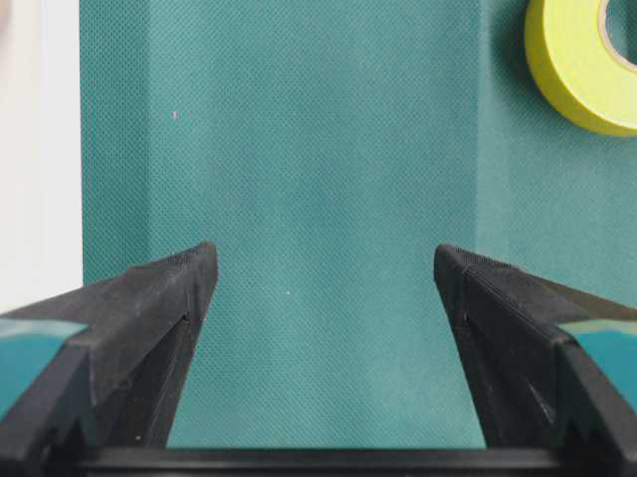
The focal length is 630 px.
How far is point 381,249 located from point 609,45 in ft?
0.343

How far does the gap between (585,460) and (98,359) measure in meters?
0.072

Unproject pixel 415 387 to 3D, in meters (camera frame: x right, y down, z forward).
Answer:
(0.039, 0.056, 0.231)

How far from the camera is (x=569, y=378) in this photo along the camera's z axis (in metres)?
0.091

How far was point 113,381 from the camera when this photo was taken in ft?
0.340

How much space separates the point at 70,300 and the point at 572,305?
90mm

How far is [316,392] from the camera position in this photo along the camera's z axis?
229 mm

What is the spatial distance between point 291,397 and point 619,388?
154mm

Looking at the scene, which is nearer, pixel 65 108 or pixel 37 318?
pixel 37 318

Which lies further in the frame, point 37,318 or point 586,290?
point 586,290

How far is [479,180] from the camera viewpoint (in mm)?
231

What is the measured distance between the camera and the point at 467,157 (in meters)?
0.231

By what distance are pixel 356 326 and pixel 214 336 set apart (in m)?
0.051

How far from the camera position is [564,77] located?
21.4 cm

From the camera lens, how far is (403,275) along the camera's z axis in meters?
0.230

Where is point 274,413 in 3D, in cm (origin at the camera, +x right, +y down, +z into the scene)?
(-1.2, 6.5, 22.8)

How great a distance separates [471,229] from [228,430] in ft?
0.375

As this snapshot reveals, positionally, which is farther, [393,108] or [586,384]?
[393,108]

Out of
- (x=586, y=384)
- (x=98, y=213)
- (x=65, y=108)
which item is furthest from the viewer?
(x=98, y=213)

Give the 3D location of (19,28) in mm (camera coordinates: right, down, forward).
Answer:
(-98, -70, 214)

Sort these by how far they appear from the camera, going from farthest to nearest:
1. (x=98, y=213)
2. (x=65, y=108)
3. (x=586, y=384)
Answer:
(x=98, y=213), (x=65, y=108), (x=586, y=384)

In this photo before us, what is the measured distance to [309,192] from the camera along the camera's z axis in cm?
22.8

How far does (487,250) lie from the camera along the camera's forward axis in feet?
0.761
